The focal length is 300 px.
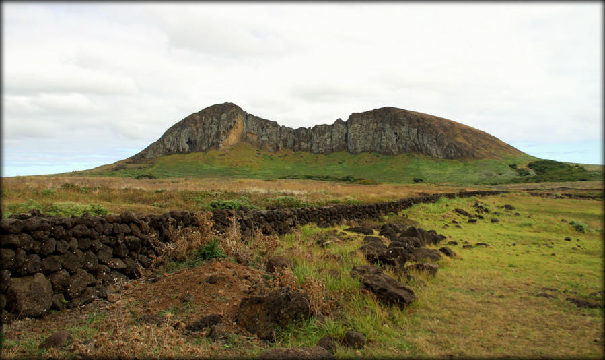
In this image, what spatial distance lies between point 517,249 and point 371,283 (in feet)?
31.8

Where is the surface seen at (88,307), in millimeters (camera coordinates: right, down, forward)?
(-3848, 2293, 5441)

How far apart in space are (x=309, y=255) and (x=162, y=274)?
3.59 m

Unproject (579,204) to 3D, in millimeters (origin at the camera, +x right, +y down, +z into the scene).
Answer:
(25436, 2259, 27828)

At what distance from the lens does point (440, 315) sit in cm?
545

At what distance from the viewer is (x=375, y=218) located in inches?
776

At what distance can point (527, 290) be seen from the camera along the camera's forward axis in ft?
22.5

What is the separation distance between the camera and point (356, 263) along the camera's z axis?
26.5 feet

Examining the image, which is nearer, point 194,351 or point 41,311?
point 194,351

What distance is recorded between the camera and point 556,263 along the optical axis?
964 cm

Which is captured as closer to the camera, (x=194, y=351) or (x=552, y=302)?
(x=194, y=351)

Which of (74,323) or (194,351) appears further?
(74,323)

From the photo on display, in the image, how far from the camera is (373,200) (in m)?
25.3

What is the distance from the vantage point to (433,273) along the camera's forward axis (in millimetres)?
7918

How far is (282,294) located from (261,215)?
23.4 feet

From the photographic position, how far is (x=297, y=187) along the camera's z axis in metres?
34.5

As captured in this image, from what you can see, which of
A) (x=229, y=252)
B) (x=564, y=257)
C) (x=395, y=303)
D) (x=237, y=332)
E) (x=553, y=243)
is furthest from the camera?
(x=553, y=243)

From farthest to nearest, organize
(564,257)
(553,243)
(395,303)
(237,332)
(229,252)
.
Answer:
(553,243) > (564,257) > (229,252) > (395,303) > (237,332)

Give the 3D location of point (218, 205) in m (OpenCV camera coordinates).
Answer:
(-4.24, 1.31, 15.25)

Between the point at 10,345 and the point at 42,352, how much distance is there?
1.86 feet

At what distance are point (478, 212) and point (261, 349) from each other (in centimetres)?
2470

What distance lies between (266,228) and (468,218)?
16367 millimetres

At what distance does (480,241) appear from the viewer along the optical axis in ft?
45.6
